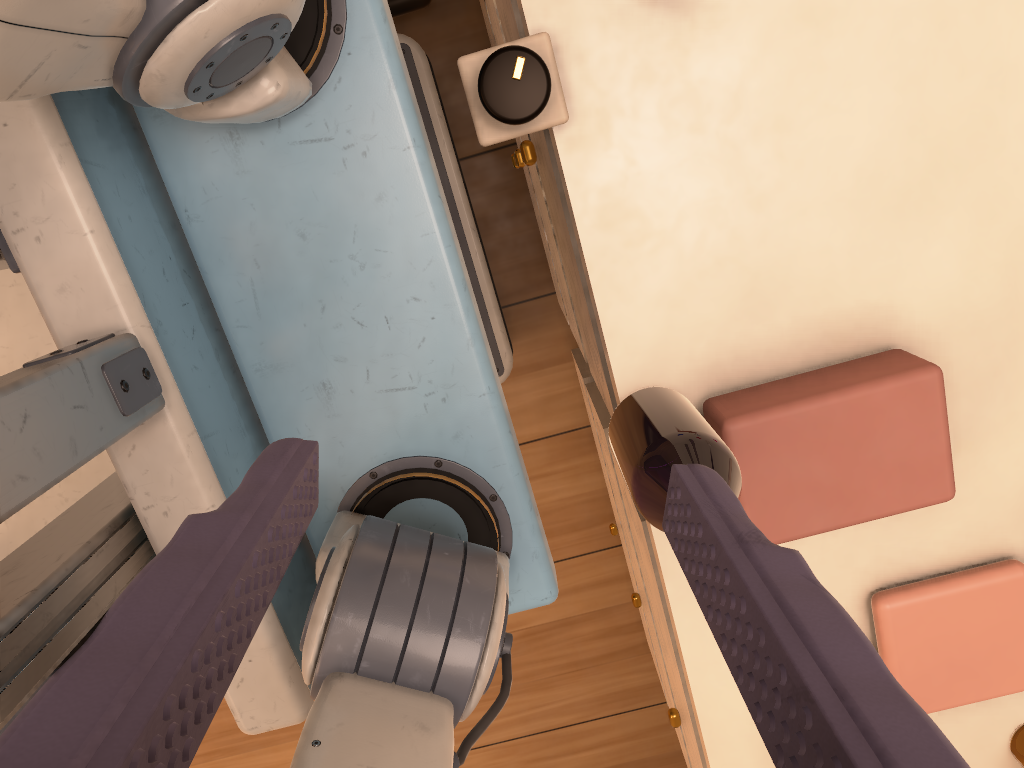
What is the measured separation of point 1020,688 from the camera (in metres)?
0.619

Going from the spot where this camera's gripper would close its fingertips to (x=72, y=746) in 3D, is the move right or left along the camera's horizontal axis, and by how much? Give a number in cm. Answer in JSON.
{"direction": "left", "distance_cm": 4.2}

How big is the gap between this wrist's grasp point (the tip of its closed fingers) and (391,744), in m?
0.238

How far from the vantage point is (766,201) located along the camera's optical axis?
51.9cm

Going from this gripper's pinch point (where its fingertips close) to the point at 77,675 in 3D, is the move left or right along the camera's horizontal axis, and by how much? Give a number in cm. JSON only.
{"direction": "left", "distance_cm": 4.8}

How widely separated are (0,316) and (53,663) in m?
0.524

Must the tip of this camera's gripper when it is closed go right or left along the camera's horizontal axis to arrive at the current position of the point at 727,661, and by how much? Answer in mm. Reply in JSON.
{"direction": "right", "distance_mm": 41}

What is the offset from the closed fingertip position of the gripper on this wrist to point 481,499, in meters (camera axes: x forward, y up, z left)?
(0.346, -0.060, 0.018)

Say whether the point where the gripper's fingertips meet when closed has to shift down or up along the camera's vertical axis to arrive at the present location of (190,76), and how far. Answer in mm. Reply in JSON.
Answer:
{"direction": "up", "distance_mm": 162}

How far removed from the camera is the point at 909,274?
0.536m

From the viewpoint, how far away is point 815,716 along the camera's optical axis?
0.304 ft

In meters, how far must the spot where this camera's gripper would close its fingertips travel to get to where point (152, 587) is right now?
0.080

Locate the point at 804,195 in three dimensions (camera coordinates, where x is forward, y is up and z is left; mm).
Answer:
(518, 137, -213)

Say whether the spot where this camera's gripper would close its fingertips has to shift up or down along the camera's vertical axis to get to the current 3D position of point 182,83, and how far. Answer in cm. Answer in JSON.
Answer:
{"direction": "up", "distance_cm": 16.1}

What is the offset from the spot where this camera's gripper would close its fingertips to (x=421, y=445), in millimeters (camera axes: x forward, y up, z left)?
(341, -20, 61)

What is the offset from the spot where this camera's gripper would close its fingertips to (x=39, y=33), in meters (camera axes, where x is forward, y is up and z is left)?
(0.081, 0.145, 0.160)

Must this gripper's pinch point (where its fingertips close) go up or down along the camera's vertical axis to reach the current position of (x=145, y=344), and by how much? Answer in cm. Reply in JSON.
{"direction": "up", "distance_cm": 4.6}

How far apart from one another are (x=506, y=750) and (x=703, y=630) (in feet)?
4.040

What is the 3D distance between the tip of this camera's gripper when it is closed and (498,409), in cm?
33.7

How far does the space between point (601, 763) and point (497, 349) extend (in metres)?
1.106
